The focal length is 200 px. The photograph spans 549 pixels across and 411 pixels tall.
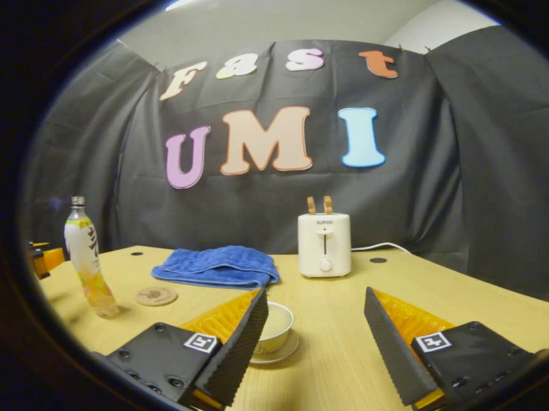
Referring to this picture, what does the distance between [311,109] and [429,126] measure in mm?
575

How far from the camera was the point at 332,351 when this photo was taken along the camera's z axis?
6.92 inches

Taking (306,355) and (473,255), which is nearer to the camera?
(306,355)

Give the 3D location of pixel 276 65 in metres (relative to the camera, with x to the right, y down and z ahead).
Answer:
(-0.048, -0.857, 0.833)

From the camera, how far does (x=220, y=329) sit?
0.086 m

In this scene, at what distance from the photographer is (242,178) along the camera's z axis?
0.842 meters

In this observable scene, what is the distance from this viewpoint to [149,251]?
742 mm

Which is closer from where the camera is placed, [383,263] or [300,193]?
[383,263]

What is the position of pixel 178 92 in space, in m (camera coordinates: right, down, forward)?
(-0.639, -0.775, 0.942)

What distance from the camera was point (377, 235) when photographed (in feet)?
2.421

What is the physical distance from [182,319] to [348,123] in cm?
94.1

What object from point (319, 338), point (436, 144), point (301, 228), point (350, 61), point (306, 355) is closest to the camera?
point (306, 355)

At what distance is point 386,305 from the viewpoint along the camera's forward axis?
97 mm

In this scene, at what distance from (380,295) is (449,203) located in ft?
2.955

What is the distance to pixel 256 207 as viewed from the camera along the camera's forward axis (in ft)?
2.739

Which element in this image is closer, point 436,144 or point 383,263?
point 383,263

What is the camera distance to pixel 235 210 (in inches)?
33.40

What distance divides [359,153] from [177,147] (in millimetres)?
888

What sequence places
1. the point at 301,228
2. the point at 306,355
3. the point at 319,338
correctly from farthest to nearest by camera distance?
the point at 301,228, the point at 319,338, the point at 306,355

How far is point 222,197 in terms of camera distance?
85.6 cm

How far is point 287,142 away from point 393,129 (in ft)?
1.603

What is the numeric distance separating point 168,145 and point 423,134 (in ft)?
4.173

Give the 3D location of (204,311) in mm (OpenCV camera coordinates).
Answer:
(-136, 208, 292)
